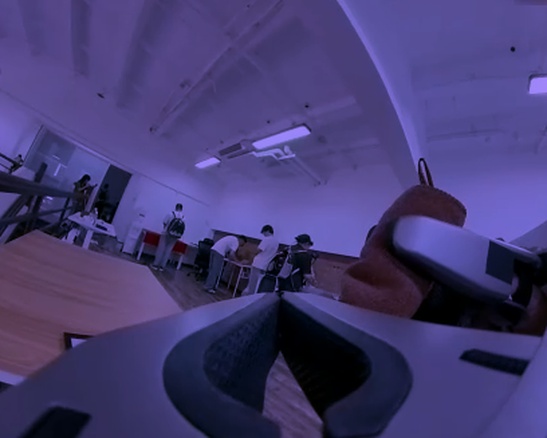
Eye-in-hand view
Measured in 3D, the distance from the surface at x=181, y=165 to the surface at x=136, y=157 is 1.4 m.
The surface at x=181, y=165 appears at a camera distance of 6.0 m.
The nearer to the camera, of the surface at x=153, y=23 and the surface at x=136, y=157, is the surface at x=153, y=23.
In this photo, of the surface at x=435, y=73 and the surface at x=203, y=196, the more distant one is the surface at x=203, y=196.
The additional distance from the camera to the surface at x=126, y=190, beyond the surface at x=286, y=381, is 4.3 m.
